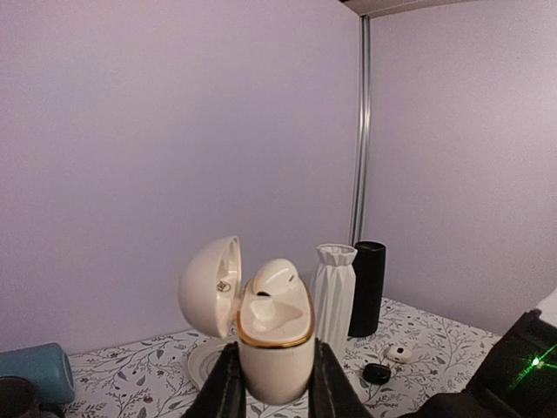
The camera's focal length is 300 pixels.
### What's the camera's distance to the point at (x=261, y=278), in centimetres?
About 9.7 cm from the camera.

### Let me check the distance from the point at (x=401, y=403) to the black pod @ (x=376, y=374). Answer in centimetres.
I'd say 7.8 cm.

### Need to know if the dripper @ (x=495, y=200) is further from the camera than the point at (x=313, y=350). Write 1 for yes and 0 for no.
I can't tell, because I don't see any dripper.

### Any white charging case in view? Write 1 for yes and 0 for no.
1

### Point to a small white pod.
(x=399, y=353)

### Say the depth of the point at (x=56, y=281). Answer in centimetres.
Its depth is about 42.1 cm.

